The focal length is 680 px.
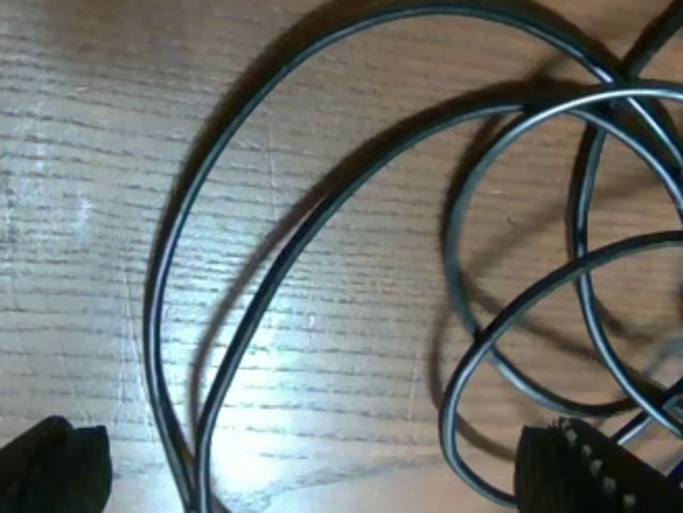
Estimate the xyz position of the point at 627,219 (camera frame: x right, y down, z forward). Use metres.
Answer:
(0.088, -0.012, 0.210)

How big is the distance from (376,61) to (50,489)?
12.1 centimetres

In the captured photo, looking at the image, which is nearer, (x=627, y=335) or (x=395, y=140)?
(x=395, y=140)

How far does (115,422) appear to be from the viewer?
199 millimetres

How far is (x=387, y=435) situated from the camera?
0.748ft

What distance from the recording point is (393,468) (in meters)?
0.236

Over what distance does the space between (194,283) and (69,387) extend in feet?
0.155

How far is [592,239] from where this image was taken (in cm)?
21.0

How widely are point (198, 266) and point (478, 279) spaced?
0.084m

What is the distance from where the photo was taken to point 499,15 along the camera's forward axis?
166 millimetres

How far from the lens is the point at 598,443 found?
0.283 feet

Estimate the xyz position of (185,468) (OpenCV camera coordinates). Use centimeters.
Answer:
(-4.9, 6.6, 21.2)

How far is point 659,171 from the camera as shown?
0.197 metres

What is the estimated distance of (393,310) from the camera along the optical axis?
0.204 meters

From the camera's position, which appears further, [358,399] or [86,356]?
[358,399]

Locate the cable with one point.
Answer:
(189, 219)

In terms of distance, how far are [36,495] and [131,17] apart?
10.7 cm

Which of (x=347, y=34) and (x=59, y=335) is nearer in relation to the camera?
(x=347, y=34)
